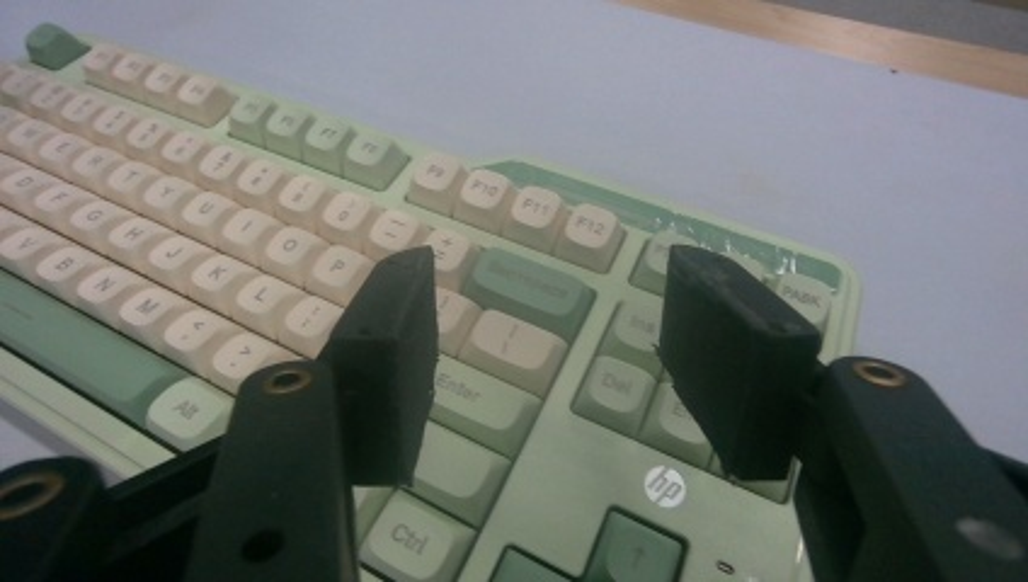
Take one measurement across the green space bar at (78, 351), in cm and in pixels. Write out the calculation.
Real span ≈ 1.9 cm
Edge pixels: (63, 379), (96, 320)
Span in pixels = √((96 - 63)² + (379 - 320)²) = 68 px
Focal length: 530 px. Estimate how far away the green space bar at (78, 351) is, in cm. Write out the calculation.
Distance = focal length · real span / span in pixels = 530 · 1.9 / 68 = 14.8 cm
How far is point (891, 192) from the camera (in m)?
0.234
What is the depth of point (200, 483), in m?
0.069
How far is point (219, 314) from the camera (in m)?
0.162
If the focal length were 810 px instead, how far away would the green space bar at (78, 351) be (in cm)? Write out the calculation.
Distance = focal length · real span / span in pixels = 810 · 1.9 / 68 = 22.6 cm
